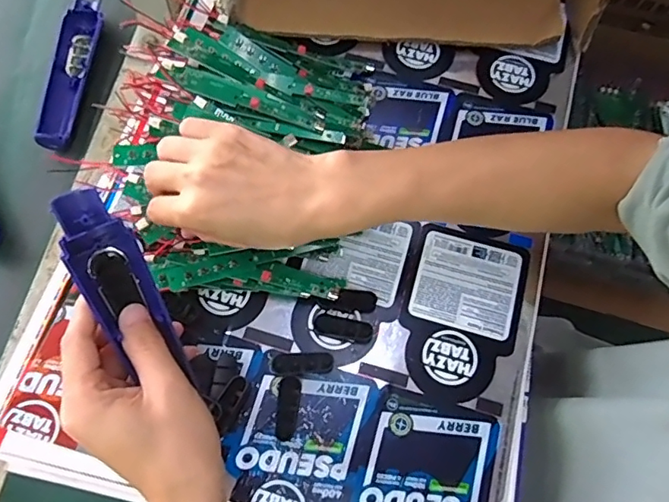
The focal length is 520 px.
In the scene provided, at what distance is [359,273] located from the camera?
1.436 feet

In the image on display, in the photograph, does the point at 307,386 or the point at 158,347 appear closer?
the point at 158,347

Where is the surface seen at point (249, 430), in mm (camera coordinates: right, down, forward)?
(-65, 136, 390)

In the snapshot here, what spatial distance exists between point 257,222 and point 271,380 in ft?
0.45

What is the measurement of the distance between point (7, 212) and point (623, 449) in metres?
0.53

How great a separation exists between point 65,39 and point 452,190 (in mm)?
424

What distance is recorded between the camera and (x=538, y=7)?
22.74 inches

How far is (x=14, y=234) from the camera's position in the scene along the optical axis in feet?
1.52

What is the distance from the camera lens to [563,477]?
390 mm

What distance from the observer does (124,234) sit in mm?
298

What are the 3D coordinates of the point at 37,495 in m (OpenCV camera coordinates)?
(-0.215, 0.177, 0.369)

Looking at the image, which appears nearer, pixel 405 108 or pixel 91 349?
pixel 91 349

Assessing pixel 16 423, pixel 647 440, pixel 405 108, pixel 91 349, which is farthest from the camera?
pixel 405 108

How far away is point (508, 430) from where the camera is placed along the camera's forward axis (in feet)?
1.30

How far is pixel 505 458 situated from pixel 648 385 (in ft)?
0.37

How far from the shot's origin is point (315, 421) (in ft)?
1.29

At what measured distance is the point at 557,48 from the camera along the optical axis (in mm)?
513

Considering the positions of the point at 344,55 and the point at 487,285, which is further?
the point at 344,55

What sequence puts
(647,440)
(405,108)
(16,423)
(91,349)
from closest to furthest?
(91,349), (647,440), (16,423), (405,108)

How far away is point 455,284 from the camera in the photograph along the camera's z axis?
43.4 cm

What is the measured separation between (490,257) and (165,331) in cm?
27.3

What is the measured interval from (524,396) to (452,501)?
0.10 metres

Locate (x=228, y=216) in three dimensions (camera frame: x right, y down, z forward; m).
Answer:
(-0.068, -0.022, 0.332)
